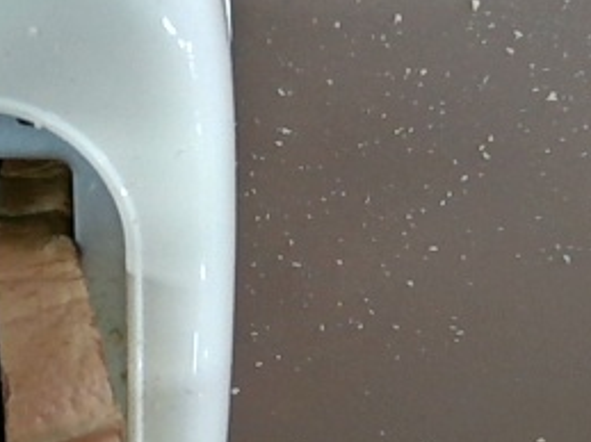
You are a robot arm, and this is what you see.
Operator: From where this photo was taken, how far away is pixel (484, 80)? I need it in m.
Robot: Roughly 0.337 m.
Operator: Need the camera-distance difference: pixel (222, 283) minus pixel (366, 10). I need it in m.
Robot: Roughly -0.136 m.
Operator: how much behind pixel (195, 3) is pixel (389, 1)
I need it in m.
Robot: Roughly 0.158 m.
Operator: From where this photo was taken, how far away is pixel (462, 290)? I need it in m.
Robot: Roughly 0.368 m.
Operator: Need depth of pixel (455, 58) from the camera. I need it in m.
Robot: Roughly 0.333 m.
